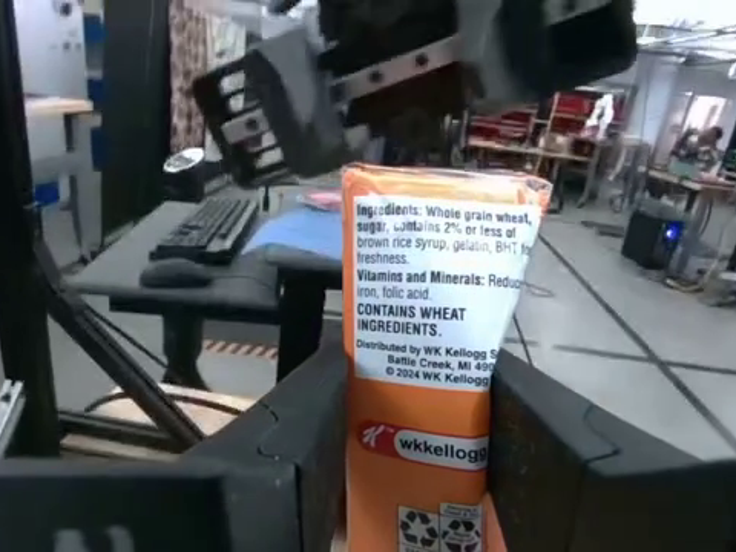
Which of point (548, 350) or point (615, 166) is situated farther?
point (615, 166)

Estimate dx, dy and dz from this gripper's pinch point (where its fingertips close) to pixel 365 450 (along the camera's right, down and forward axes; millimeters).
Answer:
(-9, 15, -11)

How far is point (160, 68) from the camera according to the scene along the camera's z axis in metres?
3.202

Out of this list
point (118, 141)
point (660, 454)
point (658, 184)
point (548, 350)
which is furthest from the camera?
point (658, 184)

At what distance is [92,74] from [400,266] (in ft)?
13.533

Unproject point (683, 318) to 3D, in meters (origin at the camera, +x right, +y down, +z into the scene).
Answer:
(2.236, 0.300, 3.537)

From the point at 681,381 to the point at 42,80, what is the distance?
4.164 m

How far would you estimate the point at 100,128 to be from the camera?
10.881ft

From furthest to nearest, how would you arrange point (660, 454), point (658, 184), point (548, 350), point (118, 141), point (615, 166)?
point (615, 166) > point (658, 184) > point (118, 141) > point (548, 350) > point (660, 454)

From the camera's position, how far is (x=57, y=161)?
9.522 ft

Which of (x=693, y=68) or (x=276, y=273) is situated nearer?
(x=276, y=273)

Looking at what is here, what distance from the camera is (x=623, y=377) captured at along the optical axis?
2.682 metres

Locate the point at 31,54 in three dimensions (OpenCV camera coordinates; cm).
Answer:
(-203.5, -133.9, 294.0)

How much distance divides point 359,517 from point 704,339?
385.1 centimetres

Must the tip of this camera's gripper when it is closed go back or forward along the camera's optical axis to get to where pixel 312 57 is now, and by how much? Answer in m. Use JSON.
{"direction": "forward", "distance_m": 0.109}

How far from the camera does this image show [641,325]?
3.345 metres

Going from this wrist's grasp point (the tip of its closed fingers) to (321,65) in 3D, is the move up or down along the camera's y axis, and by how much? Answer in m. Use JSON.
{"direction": "up", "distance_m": 0.114}

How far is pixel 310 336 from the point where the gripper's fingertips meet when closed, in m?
0.848

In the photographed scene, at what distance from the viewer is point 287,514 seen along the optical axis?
56 millimetres

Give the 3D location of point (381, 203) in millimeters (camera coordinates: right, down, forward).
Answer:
(2, -13, 90)

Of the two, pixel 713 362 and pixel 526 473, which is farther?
pixel 713 362

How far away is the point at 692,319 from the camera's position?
11.576 ft

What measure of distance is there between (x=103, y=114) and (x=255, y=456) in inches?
149.32

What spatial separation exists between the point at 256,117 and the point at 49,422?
469 mm

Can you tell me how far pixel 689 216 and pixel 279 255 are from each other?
460.8 centimetres

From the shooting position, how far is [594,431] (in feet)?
0.219

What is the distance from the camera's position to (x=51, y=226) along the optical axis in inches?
133.08
